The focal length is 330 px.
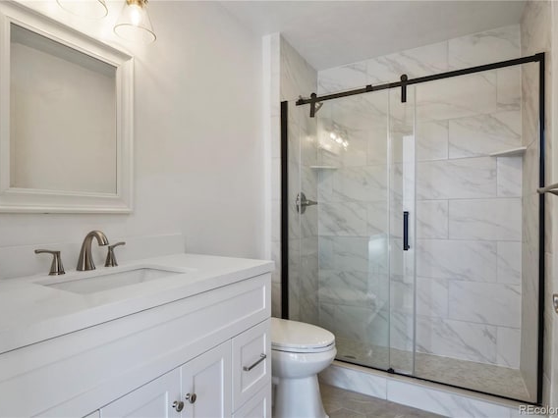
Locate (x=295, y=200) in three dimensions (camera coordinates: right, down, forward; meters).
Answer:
(0.12, -0.06, 2.54)

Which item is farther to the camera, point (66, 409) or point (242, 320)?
point (242, 320)

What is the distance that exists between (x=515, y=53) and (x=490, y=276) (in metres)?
1.64

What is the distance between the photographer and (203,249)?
1.87m

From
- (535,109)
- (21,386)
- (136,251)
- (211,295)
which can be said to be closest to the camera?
(21,386)

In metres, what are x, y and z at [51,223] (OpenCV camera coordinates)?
(-0.82, 0.05, 1.15)

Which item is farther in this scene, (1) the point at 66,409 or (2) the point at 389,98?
(2) the point at 389,98

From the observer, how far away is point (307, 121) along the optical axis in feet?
8.37

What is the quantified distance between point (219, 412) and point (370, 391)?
1.40 metres

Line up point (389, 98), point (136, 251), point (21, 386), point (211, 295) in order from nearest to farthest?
point (21, 386)
point (211, 295)
point (136, 251)
point (389, 98)

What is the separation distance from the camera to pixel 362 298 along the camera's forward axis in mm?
2377

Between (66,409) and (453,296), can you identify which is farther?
(453,296)

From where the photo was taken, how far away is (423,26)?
2415 mm

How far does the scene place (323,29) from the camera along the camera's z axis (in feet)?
7.93

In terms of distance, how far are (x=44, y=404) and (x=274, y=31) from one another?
8.24 ft

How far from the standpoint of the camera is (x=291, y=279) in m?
2.49

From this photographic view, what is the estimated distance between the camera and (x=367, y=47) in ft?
8.85

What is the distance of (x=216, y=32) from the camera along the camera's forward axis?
201 cm

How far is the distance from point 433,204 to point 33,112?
103 inches

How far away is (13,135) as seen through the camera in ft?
3.45

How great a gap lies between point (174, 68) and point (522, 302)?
271cm

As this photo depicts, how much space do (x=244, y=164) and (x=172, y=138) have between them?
2.19 ft

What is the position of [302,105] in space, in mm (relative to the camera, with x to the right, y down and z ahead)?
(174, -796, 2525)
